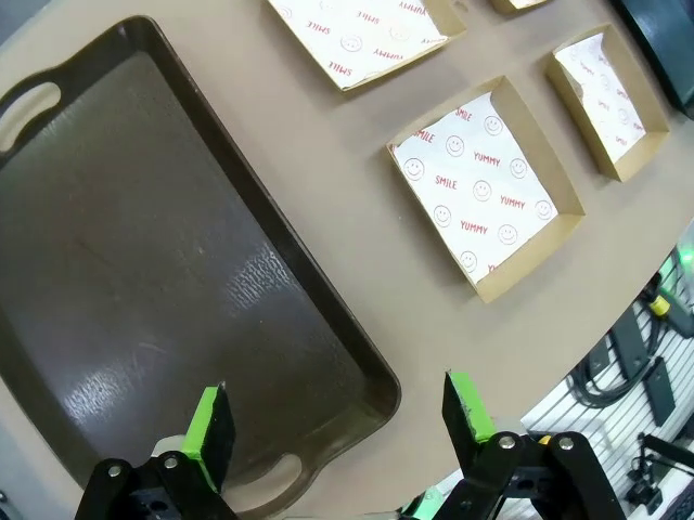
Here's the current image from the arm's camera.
Q: distance between the spot at (437, 446) and the brown tray @ (131, 239)? [mm] Roughly is fine.
~311 millimetres

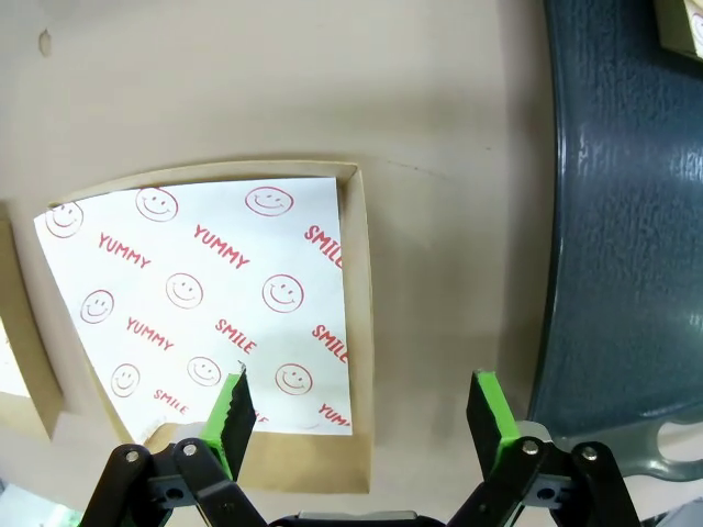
Q: distance between the dark tray @ (626, 220) and the empty lined box @ (210, 284)? [mm] Roughly is fine.
~183 millimetres

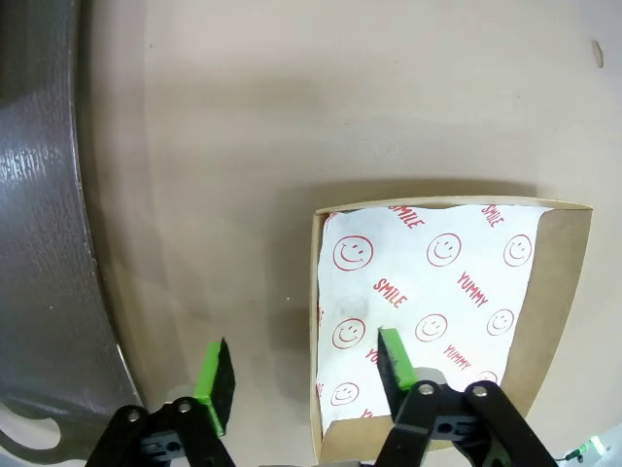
Q: distance between the empty box @ (442, 326) and the spot at (524, 110)? [mm] Roughly is fine.
~118 millimetres

